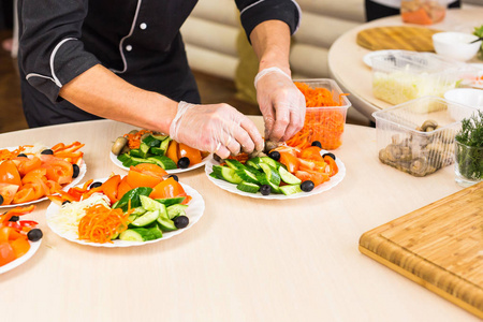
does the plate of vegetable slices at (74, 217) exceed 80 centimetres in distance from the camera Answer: Yep.
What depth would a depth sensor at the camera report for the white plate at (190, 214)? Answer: About 116 centimetres.
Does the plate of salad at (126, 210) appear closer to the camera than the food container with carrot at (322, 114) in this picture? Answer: Yep.
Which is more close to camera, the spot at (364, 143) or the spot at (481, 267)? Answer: The spot at (481, 267).
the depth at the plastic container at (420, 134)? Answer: About 125 centimetres.
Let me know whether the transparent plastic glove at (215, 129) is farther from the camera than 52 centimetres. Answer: Yep.
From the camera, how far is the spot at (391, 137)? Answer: About 131 centimetres.
